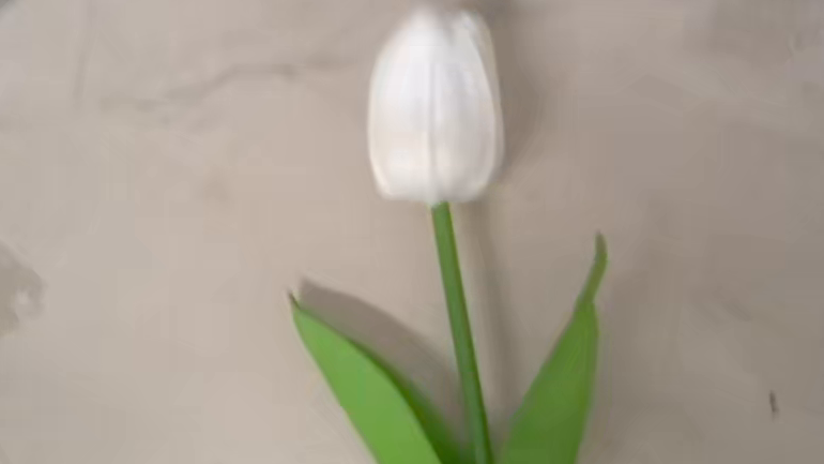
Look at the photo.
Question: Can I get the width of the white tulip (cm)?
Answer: 3.1

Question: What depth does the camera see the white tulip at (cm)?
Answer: 17.0

